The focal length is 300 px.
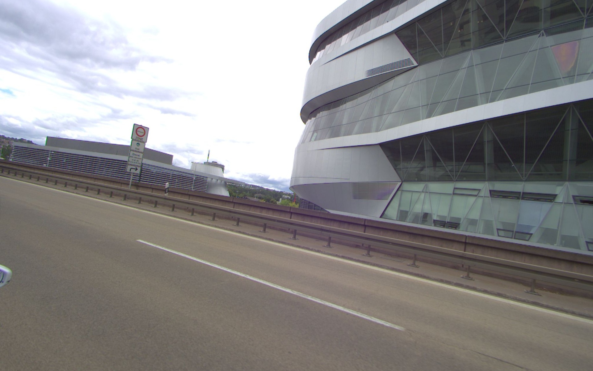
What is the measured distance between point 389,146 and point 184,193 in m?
28.9

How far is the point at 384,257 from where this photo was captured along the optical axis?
9140 mm

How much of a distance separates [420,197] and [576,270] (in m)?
28.9

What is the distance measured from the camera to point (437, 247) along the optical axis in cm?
791

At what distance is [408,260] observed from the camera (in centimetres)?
926

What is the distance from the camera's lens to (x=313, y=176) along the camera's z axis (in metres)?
48.9

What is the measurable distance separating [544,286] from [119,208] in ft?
49.4

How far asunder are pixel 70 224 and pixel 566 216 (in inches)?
1313

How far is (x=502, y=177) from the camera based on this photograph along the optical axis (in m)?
29.6

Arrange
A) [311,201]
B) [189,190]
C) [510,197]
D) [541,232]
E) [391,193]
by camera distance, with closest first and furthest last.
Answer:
[189,190] → [541,232] → [510,197] → [391,193] → [311,201]

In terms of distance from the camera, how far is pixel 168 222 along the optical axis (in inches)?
436

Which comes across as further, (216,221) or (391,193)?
(391,193)

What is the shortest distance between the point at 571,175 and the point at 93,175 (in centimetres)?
3713

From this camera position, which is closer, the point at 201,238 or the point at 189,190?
the point at 201,238

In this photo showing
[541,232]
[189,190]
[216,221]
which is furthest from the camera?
[541,232]

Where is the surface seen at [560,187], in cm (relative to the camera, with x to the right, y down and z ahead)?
(2289, -51, 2660)

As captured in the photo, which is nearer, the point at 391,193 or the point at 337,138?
the point at 391,193

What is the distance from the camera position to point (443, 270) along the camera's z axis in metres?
8.47

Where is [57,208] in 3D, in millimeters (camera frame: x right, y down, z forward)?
(-8364, 495, 10620)

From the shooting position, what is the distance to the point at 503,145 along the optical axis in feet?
94.9

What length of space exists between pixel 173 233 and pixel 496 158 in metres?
31.2

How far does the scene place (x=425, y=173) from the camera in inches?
1376

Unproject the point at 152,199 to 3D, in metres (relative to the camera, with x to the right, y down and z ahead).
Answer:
(-6.85, 0.25, 14.34)
